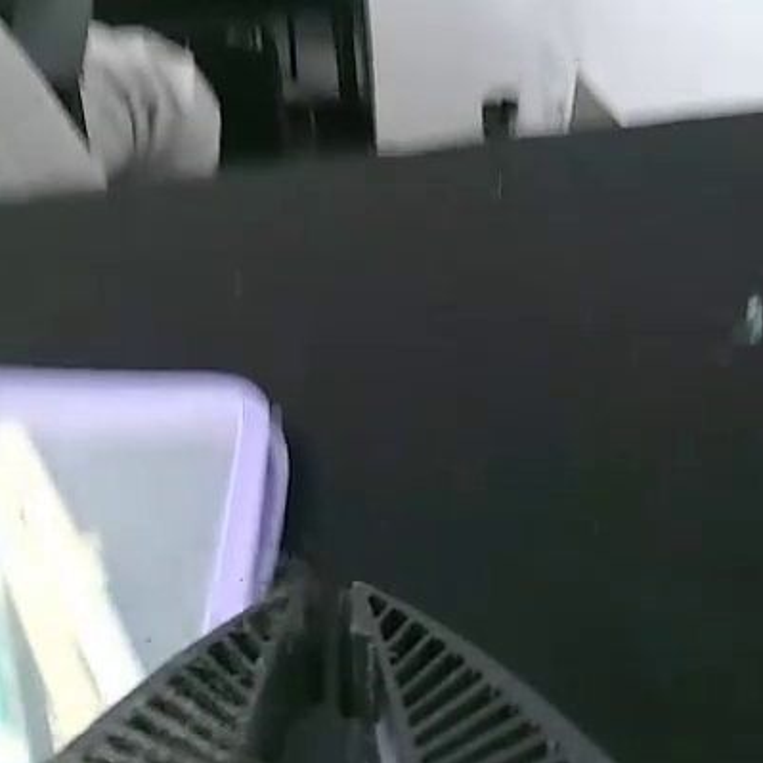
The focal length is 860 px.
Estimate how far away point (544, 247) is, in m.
0.307
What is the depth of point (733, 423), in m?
0.250
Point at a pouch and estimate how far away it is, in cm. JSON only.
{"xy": [54, 553], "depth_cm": 24.6}
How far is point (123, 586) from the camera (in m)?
0.238
